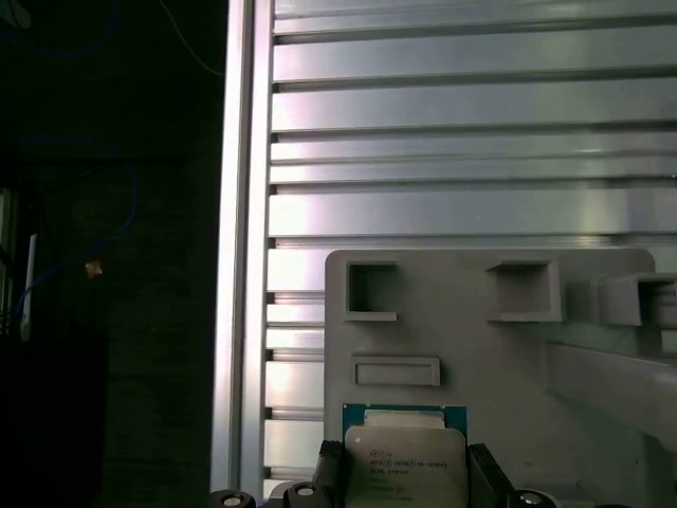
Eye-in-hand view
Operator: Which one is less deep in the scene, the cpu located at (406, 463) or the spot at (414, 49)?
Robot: cpu located at (406, 463)
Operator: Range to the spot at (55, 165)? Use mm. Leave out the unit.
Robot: 1286
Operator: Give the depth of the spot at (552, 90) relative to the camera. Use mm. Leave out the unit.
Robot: 298
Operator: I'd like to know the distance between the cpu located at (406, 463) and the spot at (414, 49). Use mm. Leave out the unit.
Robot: 279
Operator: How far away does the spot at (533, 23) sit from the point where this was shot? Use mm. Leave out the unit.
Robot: 302
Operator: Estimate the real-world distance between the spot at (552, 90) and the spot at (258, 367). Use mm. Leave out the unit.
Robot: 286
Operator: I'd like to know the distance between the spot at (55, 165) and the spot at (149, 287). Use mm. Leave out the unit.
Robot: 493
